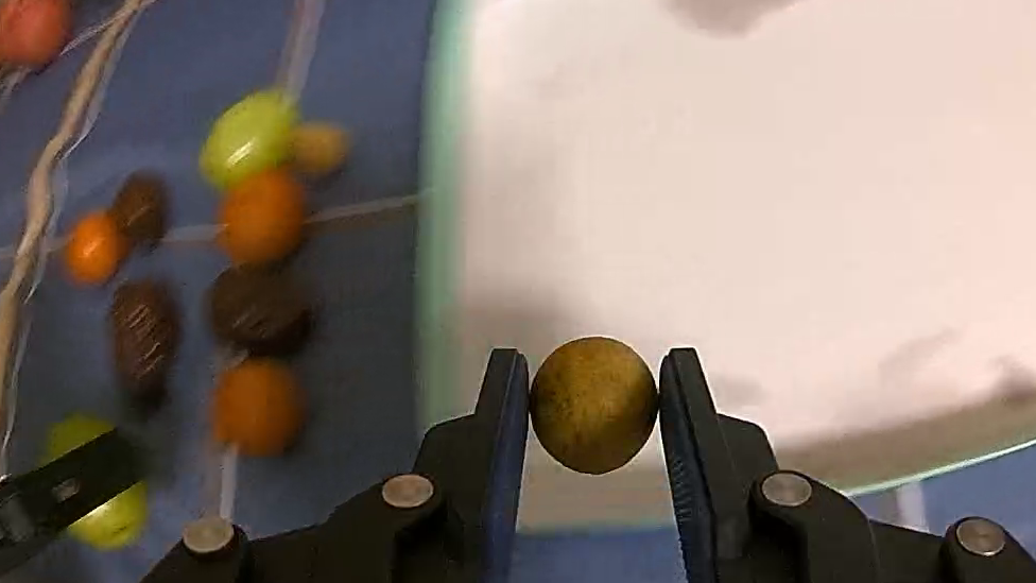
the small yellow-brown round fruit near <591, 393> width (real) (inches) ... 1.0
